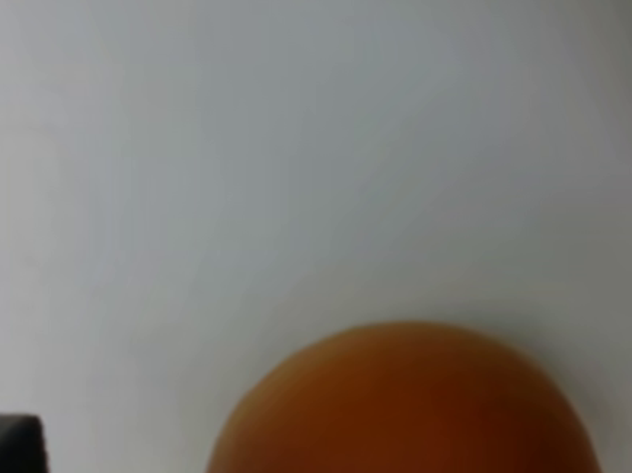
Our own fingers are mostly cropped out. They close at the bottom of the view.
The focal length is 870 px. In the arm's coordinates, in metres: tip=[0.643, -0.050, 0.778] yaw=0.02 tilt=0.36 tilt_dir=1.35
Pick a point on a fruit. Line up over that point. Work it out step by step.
Fruit: pixel (405, 453)
Going straight down, the gripper lands at: (362, 406)
Error right in the picture ≈ 0.007 m
Error up in the picture ≈ -0.007 m
Picture right, in the arm's axes = (cos(yaw), sin(yaw)) = (cos(0.02), sin(0.02)) = (1.000, 0.020)
Picture up, in the arm's axes = (-sin(yaw), cos(yaw)) = (-0.020, 1.000)
Move = error right × picture right + error up × picture up = 0.007 × (1.000, 0.020) + (-0.007) × (-0.020, 1.000) = (0.007, -0.007) m
Target = tip + move = (0.643, -0.050) + (0.007, -0.007) = (0.650, -0.057) m
Length of the move = √(0.007² + (-0.007)²) = 0.010 m
Lined up to begin with (within 0.02 m)? 0.010 < 0.02, so yes
